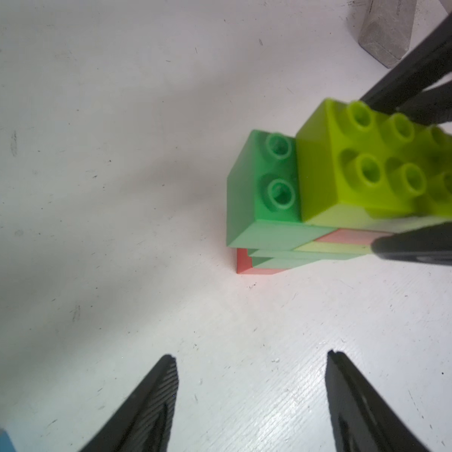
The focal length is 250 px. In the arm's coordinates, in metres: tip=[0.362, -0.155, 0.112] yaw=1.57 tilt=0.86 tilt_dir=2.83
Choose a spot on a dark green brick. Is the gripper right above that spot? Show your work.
Dark green brick: at (262, 187)
Where the gripper would land: (209, 342)
Offset right in the image ≈ -0.009 m (as if seen from straight overhead; perspective puts the point's pixel right of the landing spot)
Offset up in the image ≈ 0.054 m
Image right, in the arm's axes = (cos(yaw), sin(yaw)) = (cos(1.57), sin(1.57)) = (0.001, 1.000)
Image up, in the arm's axes = (-sin(yaw), cos(yaw)) = (-1.000, 0.001)
Move = offset right × image right + offset up × image up = -0.009 × (0.001, 1.000) + 0.054 × (-1.000, 0.001) = (-0.054, -0.009) m
Goal = tip + move = (0.362, -0.155) + (-0.054, -0.009) = (0.308, -0.164) m
Distance to move = √((-0.054)² + (-0.009)²) = 0.055 m
Lined up (within 0.02 m)? 0.055 ≥ 0.02, so no
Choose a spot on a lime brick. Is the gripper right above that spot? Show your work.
Lime brick: at (367, 168)
Where the gripper would land: (209, 342)
Offset right in the image ≈ 0.017 m
Offset up in the image ≈ 0.055 m
Image right, in the arm's axes = (cos(yaw), sin(yaw)) = (cos(1.57), sin(1.57)) = (0.001, 1.000)
Image up, in the arm's axes = (-sin(yaw), cos(yaw)) = (-1.000, 0.001)
Move = offset right × image right + offset up × image up = 0.017 × (0.001, 1.000) + 0.055 × (-1.000, 0.001) = (-0.055, 0.017) m
Goal = tip + move = (0.362, -0.155) + (-0.055, 0.017) = (0.307, -0.138) m
Distance to move = √((-0.055)² + 0.017²) = 0.058 m
Lined up (within 0.02 m)? 0.058 ≥ 0.02, so no
